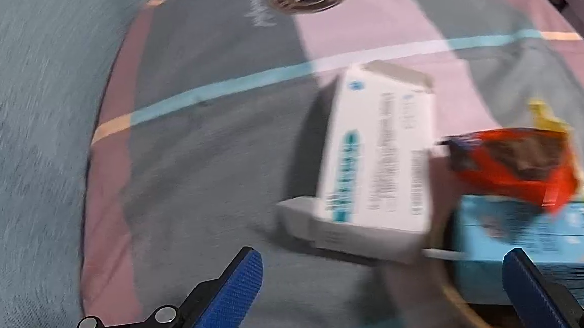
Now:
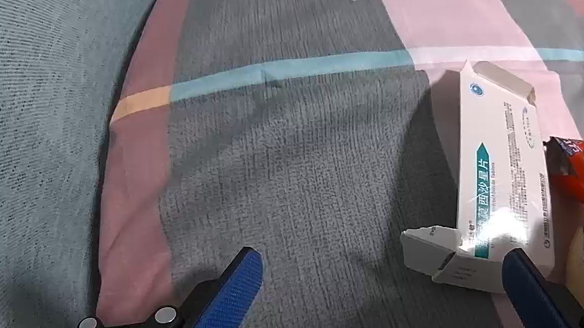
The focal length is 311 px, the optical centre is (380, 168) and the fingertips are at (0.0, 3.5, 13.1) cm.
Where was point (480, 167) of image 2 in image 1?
[347, 149]
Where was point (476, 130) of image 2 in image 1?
[348, 119]
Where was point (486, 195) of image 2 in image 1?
[350, 170]
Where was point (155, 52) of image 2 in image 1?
[121, 87]
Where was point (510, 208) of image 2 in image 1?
[374, 181]
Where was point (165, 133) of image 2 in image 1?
[127, 148]
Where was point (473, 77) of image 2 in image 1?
[357, 76]
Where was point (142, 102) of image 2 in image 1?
[112, 127]
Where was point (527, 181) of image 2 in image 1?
[398, 158]
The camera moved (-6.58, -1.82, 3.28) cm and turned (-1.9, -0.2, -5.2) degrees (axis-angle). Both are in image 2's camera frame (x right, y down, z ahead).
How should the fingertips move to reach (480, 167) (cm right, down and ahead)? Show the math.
Same point in image 1: (347, 149)
Lens distortion: small
With the camera's turn undone = (347, 149) rotated by (1.9, 0.2, 5.2) degrees = (350, 136)
Parallax in x = 350 - 480 = -130 px
Pixels from centre = 350 - 380 = -30 px
Depth = (focal length * move right - pixels from centre * move ahead) / parallax = (311 * (-6.58) - (-30) * 3.28) / (-130) = (-2046.38 - (-98.4)) / (-130) = -1947.98 / (-130) = 15.0 cm
Right of the camera ~ 5.1 cm
Down from the camera ~ 0.0 cm
Offset = (right, down, depth) - fingertips = (5.1, 0.0, 15.0) - (0.0, 3.5, 13.1) = (5.1, -3.5, 1.9) cm
If I closed now, would that point be between the fingertips? no
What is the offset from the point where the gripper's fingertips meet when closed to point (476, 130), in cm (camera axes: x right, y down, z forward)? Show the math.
Same point in image 1: (348, 119)
Lens distortion: small
With the camera's turn undone = (348, 119) rotated by (1.9, 0.2, 5.2) degrees = (354, 106)
Parallax in x = 354 - 476 = -122 px
Pixels from centre = 354 - 380 = -26 px
Depth = (focal length * move right - pixels from centre * move ahead) / parallax = (311 * (-6.58) - (-26) * 3.28) / (-122) = (-2046.38 - (-85.28)) / (-122) = -1961.1 / (-122) = 16.1 cm
Right of the camera ~ 5.2 cm
Down from the camera ~ -2.0 cm
Offset = (right, down, depth) - fingertips = (5.2, -2.0, 16.1) - (0.0, 3.5, 13.1) = (5.2, -5.5, 3.0) cm
If I closed now, would that point be between the fingertips? no
